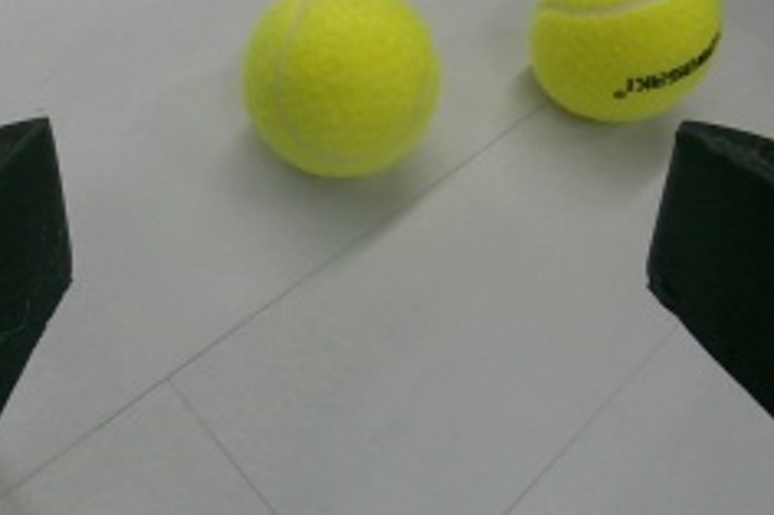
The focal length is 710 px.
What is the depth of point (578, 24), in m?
0.249
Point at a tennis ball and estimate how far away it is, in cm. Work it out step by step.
Position in the image: (342, 80)
Opposite edges: (244, 77), (437, 77)
Size in pixels = 437 - 244 = 193 px
True size: about 6.2 cm
Distance from the camera = focal length * true size / size in pixels = 710 * 6.2 / 193 = 22.8 cm
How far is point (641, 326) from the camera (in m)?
0.235
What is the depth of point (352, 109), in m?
0.215
